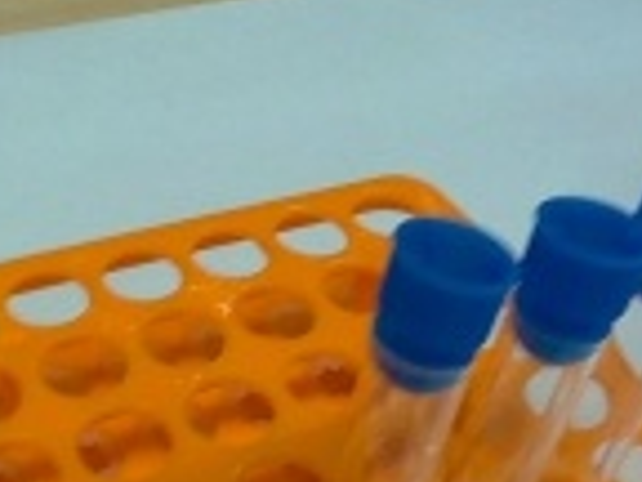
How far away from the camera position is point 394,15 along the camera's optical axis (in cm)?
46.6

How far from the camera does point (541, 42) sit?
46.2 cm

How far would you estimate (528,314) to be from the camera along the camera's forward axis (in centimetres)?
13.8

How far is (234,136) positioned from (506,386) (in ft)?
0.762

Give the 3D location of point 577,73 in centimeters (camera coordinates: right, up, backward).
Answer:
(11.0, 7.2, -44.2)

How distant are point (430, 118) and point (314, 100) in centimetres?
4.7

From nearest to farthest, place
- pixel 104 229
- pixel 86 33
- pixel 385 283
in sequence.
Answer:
pixel 385 283
pixel 104 229
pixel 86 33

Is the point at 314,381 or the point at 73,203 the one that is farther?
the point at 73,203

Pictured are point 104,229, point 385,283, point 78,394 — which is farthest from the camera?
point 104,229

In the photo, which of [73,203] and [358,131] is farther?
[358,131]

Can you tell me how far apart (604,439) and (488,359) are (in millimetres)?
42

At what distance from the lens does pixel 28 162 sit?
0.334 m

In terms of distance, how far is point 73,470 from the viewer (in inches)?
6.83

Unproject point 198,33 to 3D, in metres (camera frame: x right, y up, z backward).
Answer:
(-0.055, 0.091, -0.428)

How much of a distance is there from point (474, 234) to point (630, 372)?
0.172 feet

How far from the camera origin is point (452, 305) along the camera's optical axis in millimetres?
120

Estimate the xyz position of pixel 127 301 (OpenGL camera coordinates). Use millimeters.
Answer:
(-43, -13, -212)

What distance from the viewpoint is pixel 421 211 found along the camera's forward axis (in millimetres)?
258

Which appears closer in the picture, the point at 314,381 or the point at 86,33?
the point at 314,381

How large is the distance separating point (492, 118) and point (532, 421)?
26.4cm

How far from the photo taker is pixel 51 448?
0.580ft

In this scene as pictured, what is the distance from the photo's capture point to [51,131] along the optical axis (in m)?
0.351
